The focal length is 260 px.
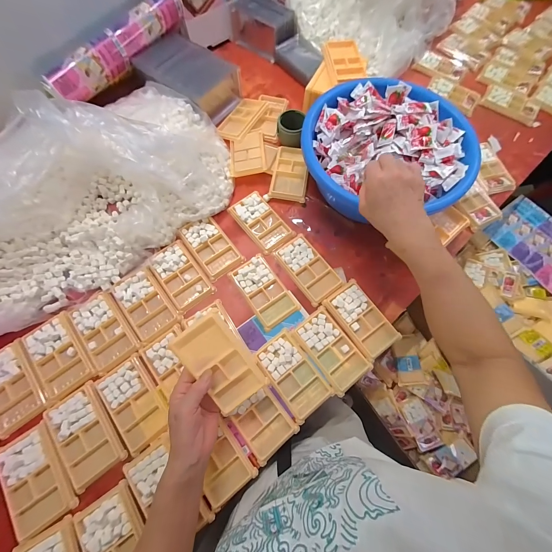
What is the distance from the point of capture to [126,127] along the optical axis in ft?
1.409

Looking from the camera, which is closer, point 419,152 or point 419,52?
point 419,152

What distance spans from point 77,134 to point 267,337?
1.509 feet

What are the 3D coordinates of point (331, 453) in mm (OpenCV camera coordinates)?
(86, 276, 399)

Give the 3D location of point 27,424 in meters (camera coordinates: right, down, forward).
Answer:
(-0.406, 0.242, 0.420)

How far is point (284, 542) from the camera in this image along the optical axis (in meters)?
0.249

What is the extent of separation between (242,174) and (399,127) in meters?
0.331

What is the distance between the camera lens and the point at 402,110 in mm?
509

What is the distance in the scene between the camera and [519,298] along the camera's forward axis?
63.6cm

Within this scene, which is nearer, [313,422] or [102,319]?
[102,319]

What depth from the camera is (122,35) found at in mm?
571

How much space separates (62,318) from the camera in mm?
475

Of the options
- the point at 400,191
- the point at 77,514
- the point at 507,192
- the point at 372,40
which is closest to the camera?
the point at 400,191

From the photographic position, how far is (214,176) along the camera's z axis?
560mm

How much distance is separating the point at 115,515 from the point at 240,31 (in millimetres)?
1110

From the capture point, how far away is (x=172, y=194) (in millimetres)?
541

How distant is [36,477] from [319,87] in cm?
88.6

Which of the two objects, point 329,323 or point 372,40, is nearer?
point 329,323

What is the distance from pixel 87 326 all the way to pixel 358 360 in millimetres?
485

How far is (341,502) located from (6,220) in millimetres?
700

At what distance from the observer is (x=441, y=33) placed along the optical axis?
76.2cm

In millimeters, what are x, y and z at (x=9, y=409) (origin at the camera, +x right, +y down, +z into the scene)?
(-442, 221, 426)

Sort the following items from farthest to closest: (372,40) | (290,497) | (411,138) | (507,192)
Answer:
(372,40), (507,192), (411,138), (290,497)
